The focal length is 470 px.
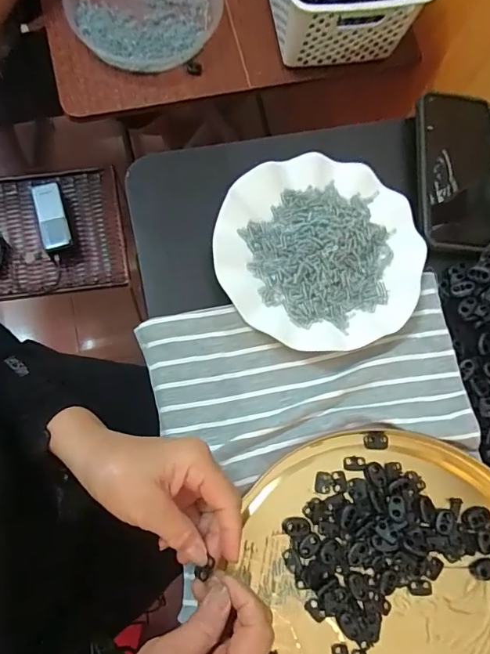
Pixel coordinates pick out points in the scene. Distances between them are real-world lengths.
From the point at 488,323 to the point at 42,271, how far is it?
73.8 cm

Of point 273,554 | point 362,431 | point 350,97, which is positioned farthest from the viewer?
point 350,97

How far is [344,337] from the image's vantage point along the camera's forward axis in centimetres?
42.2

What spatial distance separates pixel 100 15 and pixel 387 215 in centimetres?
62.6

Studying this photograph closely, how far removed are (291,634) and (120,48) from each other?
2.653 feet

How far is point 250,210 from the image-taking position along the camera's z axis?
451mm

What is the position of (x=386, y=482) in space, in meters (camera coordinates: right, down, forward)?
(0.114, 0.134, 0.397)

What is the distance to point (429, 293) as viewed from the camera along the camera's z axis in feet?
1.502

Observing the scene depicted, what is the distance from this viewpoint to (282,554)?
1.225 feet

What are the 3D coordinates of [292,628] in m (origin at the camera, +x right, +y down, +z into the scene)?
(0.035, 0.241, 0.357)

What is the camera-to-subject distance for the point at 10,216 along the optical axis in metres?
0.886

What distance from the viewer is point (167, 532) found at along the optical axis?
11.70 inches

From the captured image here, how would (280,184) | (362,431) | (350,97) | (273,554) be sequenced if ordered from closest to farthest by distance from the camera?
(273,554) < (362,431) < (280,184) < (350,97)

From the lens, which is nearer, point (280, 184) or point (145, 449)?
point (145, 449)

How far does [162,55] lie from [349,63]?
294 millimetres

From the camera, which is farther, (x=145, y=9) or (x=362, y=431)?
(x=145, y=9)

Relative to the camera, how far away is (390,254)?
0.459 m

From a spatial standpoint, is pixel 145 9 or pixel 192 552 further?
pixel 145 9

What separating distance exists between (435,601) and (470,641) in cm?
3.9

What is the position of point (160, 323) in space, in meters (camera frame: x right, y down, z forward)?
(-0.080, 0.001, 0.418)

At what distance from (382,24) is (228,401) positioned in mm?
632

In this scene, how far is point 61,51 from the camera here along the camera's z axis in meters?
0.716

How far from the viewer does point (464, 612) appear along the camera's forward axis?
14.87 inches
